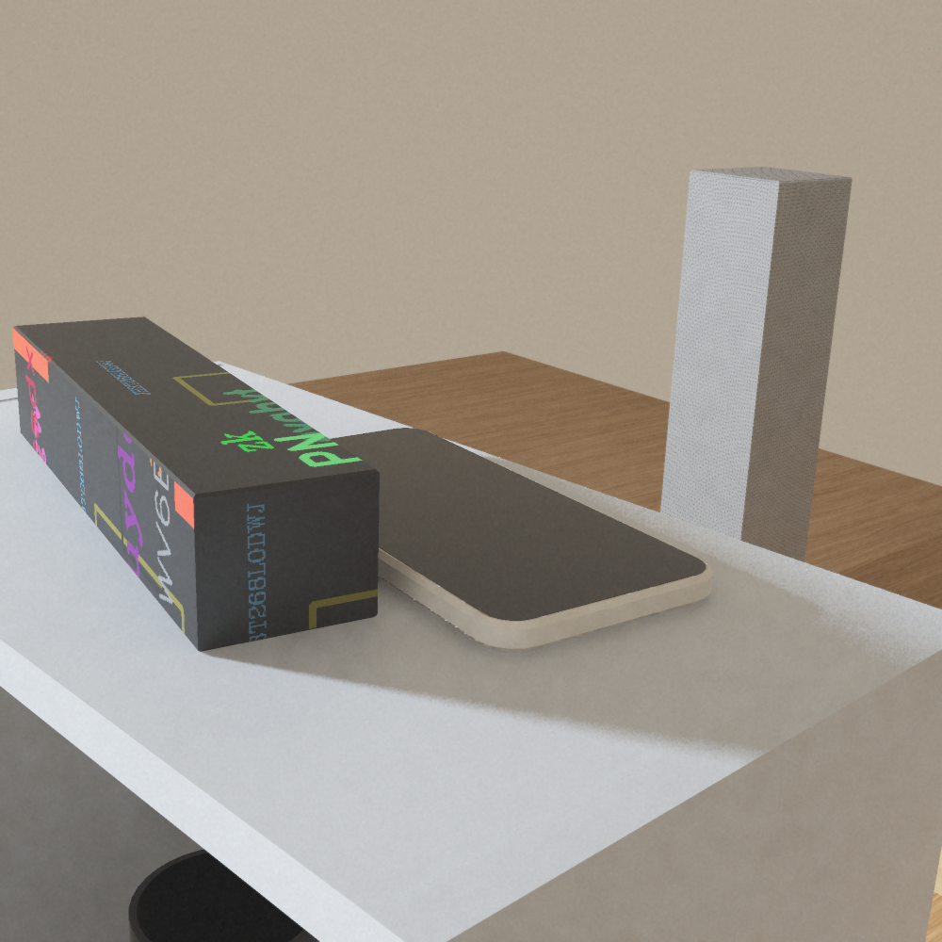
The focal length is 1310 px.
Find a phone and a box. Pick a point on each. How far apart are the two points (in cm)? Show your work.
Phone: pixel (511, 547), depth ≈ 36.3 cm
Box: pixel (201, 481), depth ≈ 30.9 cm
Gap in the image plane ≈ 7.7 cm
Depth gap = 36.3 − 30.9 = 5.4 cm
Distance = √(gap in the image plane² + depth gap²) = √(7.7² + 5.4²) = 9.4 cm
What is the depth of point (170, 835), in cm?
62.8
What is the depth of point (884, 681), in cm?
31.1
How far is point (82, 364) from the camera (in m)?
0.411
